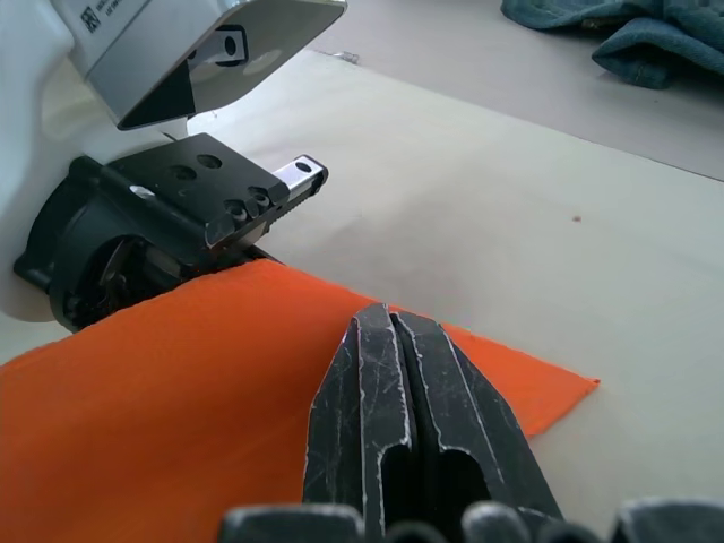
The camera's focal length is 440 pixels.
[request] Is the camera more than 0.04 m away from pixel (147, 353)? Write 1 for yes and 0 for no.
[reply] 1
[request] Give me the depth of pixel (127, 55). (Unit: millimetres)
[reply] 85 mm.
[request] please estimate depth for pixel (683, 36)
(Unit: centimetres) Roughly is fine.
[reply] 23 cm.
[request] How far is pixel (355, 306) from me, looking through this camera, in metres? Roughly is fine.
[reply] 0.12 m.
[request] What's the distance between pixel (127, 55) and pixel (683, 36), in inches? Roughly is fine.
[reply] 11 in.
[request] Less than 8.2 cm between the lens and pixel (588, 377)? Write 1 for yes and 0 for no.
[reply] 0
